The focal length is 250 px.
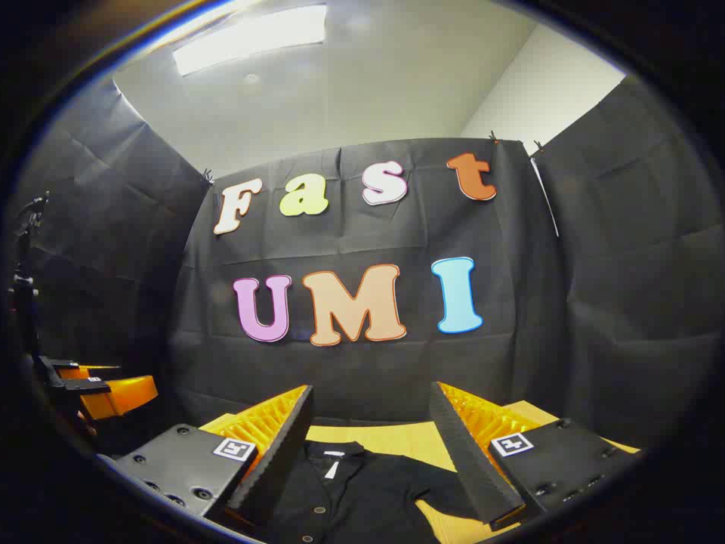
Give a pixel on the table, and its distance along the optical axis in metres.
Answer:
(430, 446), 0.523 metres

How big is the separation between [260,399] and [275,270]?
622 mm

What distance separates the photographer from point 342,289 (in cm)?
92.2

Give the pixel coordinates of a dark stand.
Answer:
[26, 286]

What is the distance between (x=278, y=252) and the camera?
1.008 meters

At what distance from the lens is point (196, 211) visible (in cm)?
114.6

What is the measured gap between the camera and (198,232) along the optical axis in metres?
1.120

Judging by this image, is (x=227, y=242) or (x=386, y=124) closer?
(x=227, y=242)

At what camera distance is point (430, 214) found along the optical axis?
0.958 metres

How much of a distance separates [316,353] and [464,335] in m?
0.553

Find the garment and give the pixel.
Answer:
[356,495]

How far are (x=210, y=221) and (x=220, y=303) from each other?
514mm

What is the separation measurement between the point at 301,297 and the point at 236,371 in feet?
1.578

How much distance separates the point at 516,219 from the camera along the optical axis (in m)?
0.889

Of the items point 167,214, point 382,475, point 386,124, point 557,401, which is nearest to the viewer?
point 382,475

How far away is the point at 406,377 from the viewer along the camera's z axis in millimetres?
798

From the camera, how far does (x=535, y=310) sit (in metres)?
0.779

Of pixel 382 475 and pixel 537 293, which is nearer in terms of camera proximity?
pixel 382 475

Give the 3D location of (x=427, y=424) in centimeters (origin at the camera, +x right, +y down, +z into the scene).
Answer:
(22.8, 58.6, 68.3)

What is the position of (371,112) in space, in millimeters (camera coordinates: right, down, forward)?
(78, -1754, 1943)
